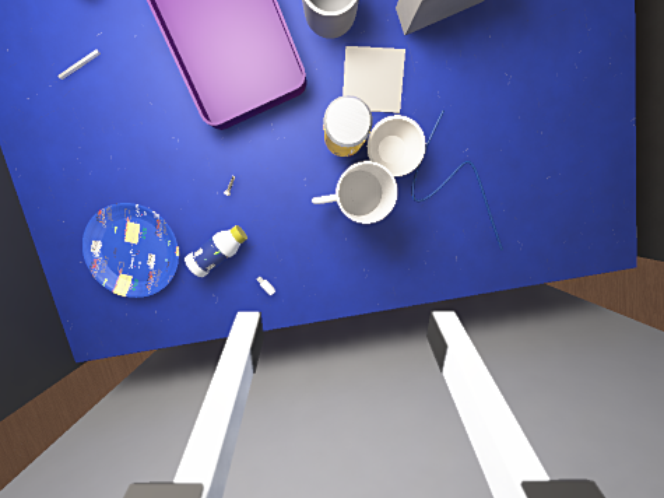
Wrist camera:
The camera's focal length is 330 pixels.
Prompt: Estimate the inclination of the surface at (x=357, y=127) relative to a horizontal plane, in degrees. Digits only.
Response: 0

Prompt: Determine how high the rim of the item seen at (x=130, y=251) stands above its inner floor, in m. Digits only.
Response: 0.011

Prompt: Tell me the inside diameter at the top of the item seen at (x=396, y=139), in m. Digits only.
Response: 0.083

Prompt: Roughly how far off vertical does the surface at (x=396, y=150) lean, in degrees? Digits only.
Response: 89

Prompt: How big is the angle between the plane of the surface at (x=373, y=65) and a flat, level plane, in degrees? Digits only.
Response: 0

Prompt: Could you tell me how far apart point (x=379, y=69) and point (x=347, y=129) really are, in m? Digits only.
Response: 0.176

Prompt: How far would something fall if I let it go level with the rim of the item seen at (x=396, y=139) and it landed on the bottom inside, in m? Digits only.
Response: 0.036

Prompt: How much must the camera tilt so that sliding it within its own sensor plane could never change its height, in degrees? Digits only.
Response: 9

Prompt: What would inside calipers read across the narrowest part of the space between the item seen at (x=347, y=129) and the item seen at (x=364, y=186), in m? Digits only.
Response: 0.022

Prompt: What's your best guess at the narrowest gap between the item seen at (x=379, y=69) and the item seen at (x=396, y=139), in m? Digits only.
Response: 0.027

